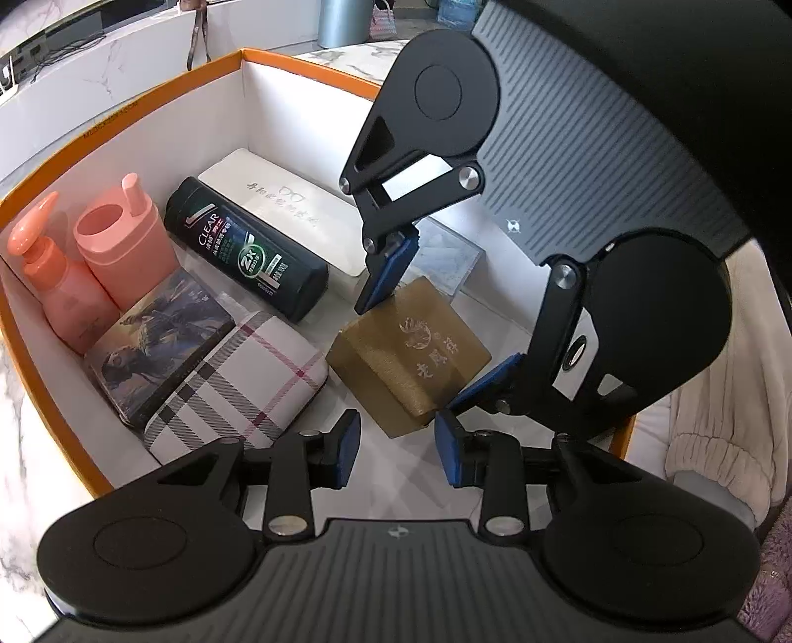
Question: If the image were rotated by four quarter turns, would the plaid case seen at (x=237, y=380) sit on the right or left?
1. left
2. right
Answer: 1. left

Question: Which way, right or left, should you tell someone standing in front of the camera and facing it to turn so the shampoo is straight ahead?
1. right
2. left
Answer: 1. right

